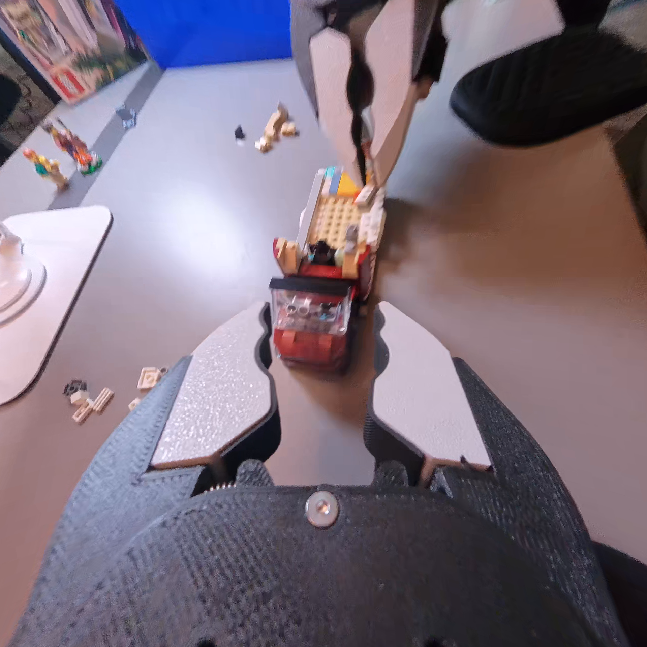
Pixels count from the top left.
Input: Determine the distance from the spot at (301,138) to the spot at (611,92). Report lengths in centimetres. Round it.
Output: It comes to 29 centimetres.
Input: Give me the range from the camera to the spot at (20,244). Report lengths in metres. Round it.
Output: The depth is 0.30 metres.
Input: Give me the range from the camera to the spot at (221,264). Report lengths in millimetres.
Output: The depth is 258 millimetres.
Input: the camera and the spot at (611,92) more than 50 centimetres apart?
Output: No
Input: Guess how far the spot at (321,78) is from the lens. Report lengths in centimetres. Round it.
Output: Estimated at 18 centimetres.
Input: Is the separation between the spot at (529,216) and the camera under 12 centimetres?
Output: No
